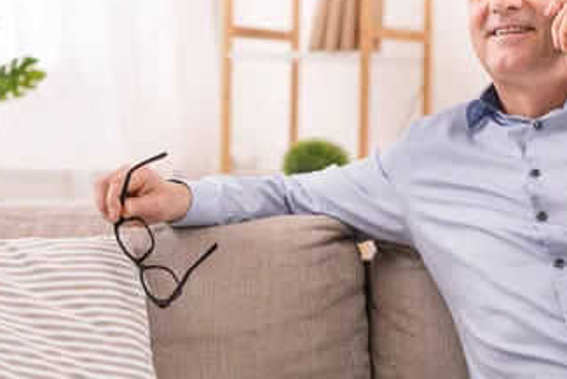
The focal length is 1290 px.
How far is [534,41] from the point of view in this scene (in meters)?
1.91

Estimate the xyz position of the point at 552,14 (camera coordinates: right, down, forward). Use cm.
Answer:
(39, -25, 185)

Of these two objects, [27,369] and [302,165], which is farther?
[302,165]

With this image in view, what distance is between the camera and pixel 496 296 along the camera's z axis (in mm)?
1789

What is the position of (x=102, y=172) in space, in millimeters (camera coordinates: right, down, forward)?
(-550, -53, 3971)

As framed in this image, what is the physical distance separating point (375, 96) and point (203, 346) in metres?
2.59

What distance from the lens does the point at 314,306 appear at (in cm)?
194

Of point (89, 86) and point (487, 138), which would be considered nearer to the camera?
point (487, 138)

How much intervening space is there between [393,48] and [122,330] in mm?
2701

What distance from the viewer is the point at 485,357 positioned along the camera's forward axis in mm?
1777

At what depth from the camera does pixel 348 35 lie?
3.99 m

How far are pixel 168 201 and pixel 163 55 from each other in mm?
2354

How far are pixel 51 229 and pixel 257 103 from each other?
2599 mm

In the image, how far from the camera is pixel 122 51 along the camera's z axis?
3984mm

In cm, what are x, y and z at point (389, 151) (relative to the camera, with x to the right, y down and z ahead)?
(17, -6, 203)

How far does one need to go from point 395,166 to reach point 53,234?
0.54 m

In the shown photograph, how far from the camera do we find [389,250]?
2.02 metres

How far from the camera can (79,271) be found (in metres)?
1.91

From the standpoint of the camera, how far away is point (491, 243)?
1.83 m

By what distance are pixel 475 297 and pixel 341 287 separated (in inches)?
9.4

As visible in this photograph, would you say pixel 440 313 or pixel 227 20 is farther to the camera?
pixel 227 20
